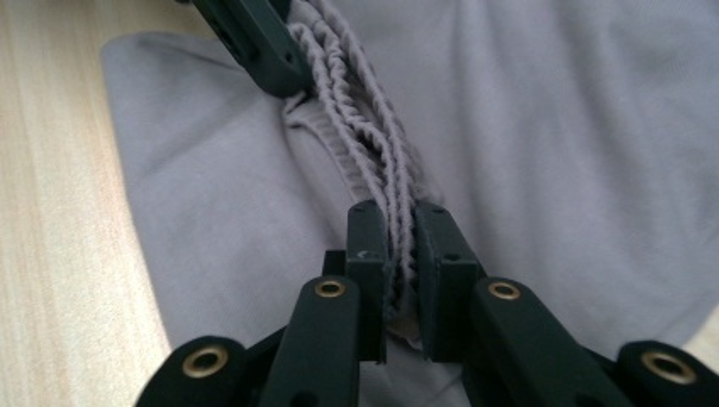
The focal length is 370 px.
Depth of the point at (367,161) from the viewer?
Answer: 103 mm from the camera.
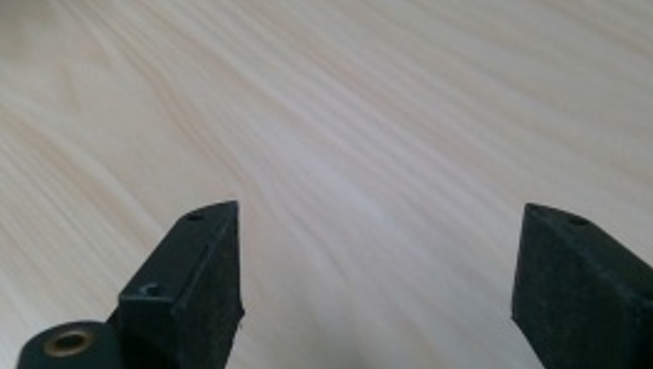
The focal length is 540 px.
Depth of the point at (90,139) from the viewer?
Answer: 187 mm from the camera.
